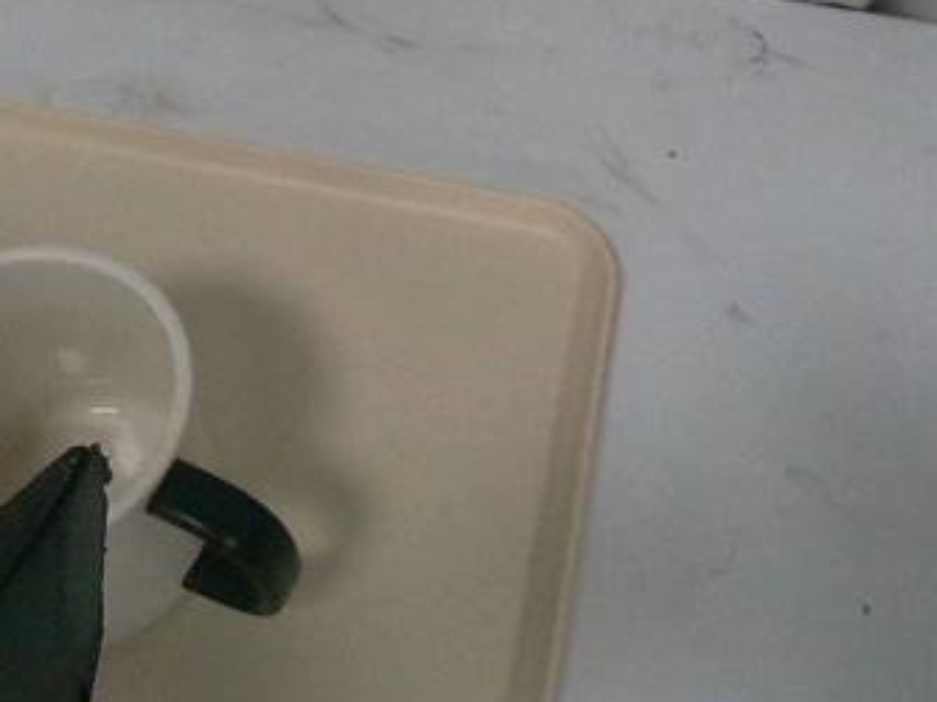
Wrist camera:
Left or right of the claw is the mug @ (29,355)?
left

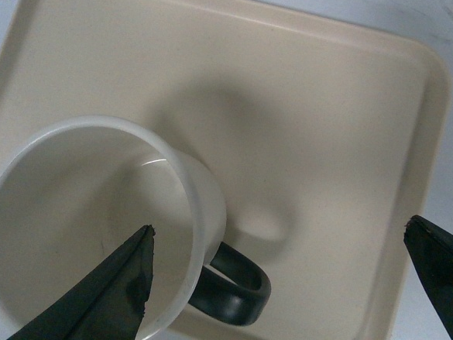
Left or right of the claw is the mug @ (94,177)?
left

